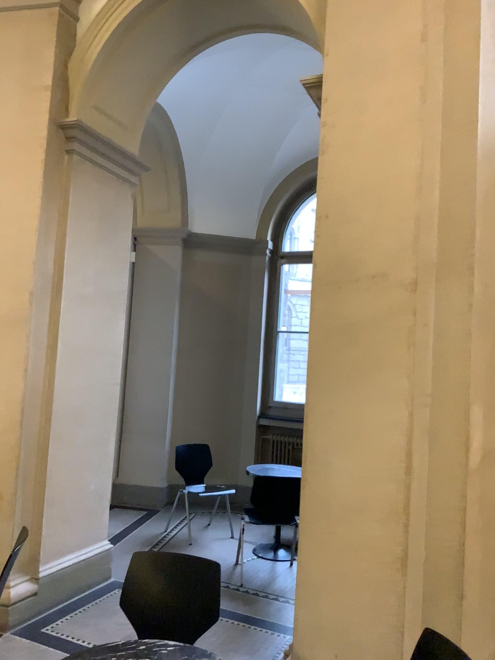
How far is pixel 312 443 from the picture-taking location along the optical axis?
2635 mm

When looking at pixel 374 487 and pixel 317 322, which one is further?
pixel 317 322

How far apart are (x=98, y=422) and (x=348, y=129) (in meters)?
2.68

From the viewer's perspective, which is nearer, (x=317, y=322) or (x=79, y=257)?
(x=317, y=322)

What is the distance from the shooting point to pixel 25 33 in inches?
144

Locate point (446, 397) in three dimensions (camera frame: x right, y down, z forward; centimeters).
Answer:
(88, 31, 246)

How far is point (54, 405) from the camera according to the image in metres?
3.59

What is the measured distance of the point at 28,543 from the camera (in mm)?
3469

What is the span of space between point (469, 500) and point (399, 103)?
1.82 m

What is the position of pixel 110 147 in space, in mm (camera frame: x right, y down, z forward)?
(-1004, -1321, 4027)

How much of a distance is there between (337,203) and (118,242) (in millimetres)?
2061

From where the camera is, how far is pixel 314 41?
351 cm

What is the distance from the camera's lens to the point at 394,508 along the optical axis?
7.73 feet

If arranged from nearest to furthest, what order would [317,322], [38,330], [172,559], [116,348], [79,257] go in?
[172,559] → [317,322] → [38,330] → [79,257] → [116,348]

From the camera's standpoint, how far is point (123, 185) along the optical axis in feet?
13.9

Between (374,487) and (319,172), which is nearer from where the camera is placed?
(374,487)

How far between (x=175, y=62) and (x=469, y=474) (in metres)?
3.47

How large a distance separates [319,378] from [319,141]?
3.94 feet

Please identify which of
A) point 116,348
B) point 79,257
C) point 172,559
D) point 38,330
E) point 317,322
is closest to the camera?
point 172,559

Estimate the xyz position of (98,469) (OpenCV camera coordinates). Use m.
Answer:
(-1.11, 1.04, 4.07)

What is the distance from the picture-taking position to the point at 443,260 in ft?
8.19

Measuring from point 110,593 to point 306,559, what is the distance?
1964 mm

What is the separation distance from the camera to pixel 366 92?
8.69 ft
